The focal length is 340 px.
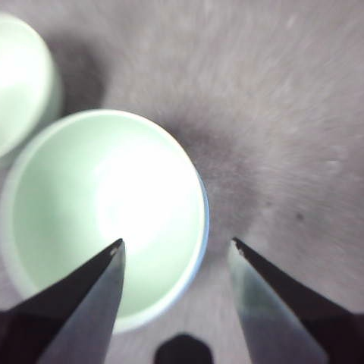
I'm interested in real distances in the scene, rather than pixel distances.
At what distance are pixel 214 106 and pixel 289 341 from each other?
232 millimetres

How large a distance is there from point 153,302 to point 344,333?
16.0cm

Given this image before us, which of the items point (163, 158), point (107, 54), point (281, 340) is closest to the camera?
point (281, 340)

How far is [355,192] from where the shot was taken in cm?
24.8

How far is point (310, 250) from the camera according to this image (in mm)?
246

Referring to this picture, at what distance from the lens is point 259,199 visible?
26.2 centimetres

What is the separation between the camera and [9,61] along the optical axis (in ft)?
1.048

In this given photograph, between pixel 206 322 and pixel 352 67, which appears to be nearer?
pixel 206 322

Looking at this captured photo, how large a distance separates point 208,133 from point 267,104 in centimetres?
5.3

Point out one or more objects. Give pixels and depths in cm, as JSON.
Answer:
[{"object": "nested green bowl", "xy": [100, 205], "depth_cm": 27.0}]

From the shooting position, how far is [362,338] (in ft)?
0.182

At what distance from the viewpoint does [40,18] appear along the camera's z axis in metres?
0.354

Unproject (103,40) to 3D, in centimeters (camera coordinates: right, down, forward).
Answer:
(-7.6, -13.7, 33.1)

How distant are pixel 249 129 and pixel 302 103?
46 millimetres

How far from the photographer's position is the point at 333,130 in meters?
0.262

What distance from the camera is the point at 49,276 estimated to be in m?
0.229

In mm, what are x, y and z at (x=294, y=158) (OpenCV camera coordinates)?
(86, -18, 263)

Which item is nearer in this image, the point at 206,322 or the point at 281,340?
the point at 281,340
